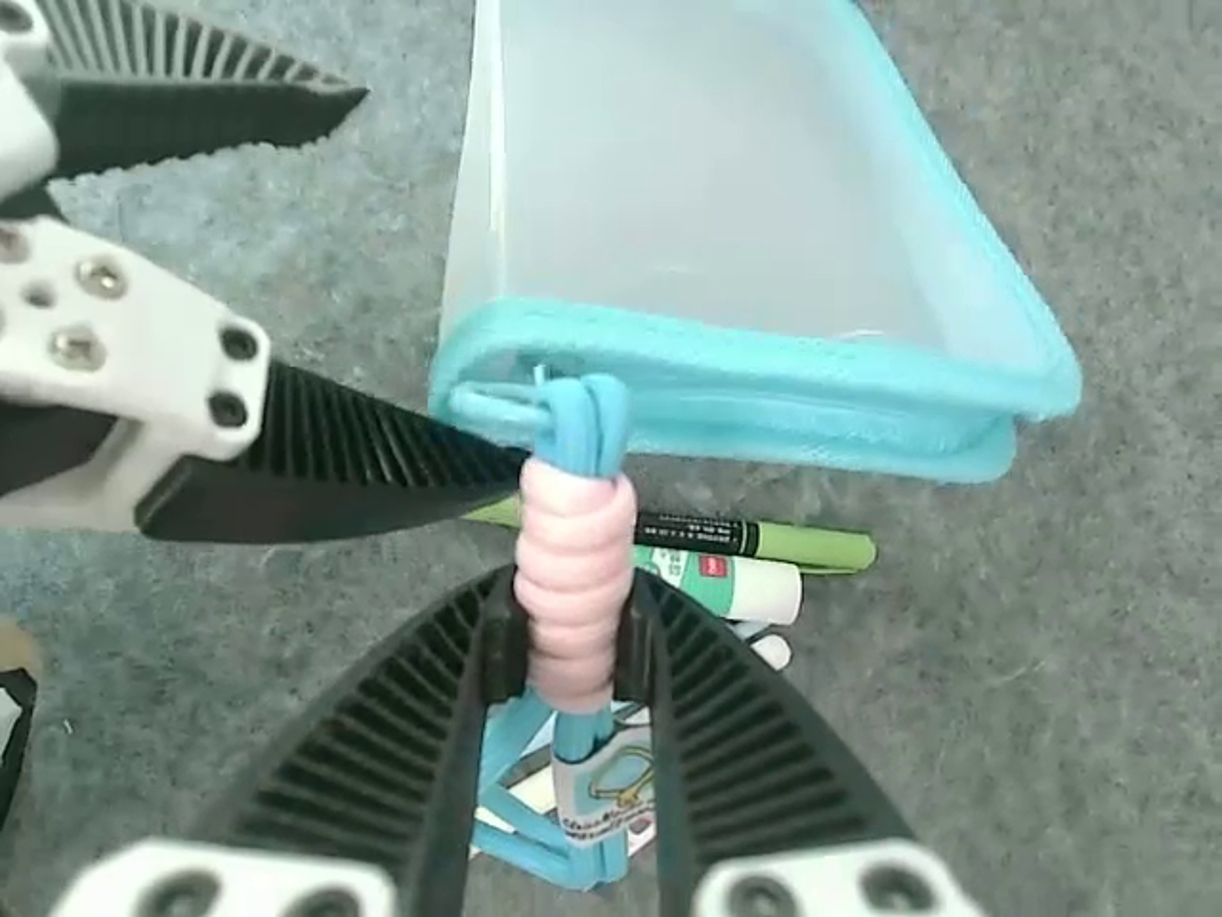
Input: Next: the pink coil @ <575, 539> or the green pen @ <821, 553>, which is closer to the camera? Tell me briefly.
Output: The closer one is the pink coil.
